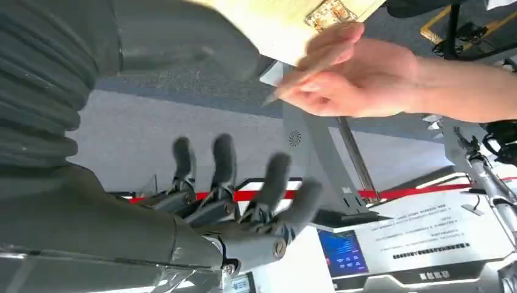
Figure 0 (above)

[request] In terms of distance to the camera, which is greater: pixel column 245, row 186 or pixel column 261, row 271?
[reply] pixel column 245, row 186
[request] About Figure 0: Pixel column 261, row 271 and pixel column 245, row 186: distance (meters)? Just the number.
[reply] 1.15
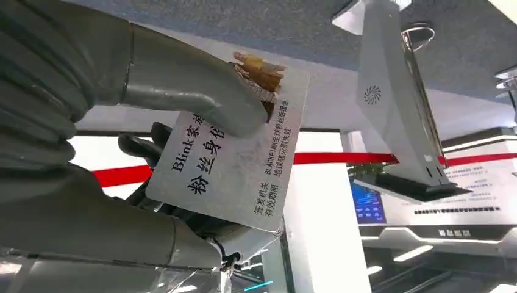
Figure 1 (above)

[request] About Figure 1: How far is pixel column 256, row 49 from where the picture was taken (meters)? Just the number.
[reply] 1.76
